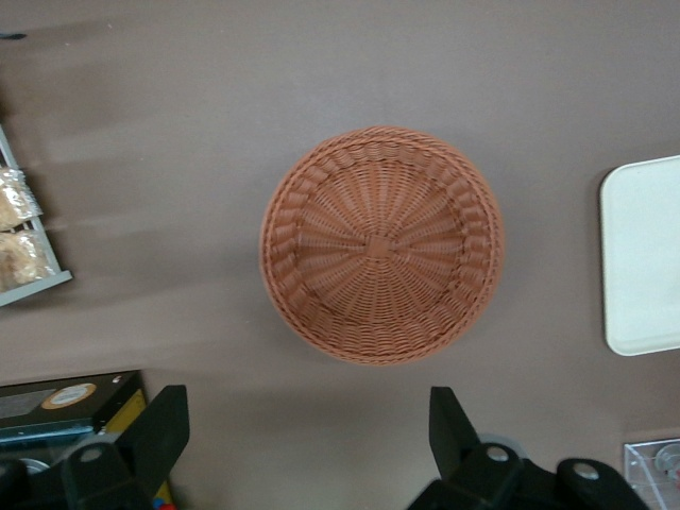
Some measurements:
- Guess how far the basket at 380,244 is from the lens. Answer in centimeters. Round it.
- I'd say 53cm.
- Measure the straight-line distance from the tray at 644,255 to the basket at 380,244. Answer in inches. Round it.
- ~14in
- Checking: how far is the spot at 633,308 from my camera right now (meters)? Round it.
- 0.57m, roughly.
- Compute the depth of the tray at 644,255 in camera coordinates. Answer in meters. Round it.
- The depth is 0.55m.
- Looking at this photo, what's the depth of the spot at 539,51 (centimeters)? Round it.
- Somewhere near 50cm.
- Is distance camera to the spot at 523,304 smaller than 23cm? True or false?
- false
